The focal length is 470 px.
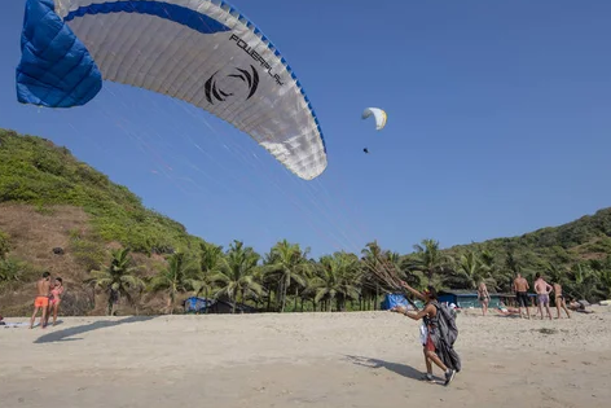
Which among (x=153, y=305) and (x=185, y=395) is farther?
(x=153, y=305)

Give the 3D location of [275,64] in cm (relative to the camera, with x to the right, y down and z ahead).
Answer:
(-65, -304, 1023)

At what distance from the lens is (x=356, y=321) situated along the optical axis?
17878 mm

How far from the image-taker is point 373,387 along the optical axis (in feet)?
21.6

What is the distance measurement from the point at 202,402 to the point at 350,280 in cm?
3045

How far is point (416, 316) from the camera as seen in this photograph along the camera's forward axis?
7349 mm

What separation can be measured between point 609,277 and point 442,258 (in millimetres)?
18525

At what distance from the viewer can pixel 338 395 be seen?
608cm

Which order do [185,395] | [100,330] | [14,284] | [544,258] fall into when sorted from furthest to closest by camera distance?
[544,258] > [14,284] > [100,330] > [185,395]

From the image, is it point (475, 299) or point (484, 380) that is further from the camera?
point (475, 299)

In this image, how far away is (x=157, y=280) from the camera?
31.0m

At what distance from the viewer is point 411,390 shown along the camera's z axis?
6.47 m

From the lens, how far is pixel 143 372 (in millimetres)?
7413

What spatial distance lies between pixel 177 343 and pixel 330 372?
4.93 meters

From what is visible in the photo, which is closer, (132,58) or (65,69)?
(65,69)

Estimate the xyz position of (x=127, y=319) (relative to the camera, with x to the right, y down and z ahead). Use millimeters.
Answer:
(-6749, 4379, 18068)

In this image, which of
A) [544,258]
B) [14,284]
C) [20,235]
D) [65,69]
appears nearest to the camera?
[65,69]

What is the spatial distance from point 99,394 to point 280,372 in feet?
8.77

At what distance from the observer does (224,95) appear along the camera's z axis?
10627 mm

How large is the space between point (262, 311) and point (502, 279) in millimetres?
22087

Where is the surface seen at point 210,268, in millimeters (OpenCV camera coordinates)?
(-6497, 4439, 32426)

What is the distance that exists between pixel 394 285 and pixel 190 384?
335cm

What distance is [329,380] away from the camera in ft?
22.9
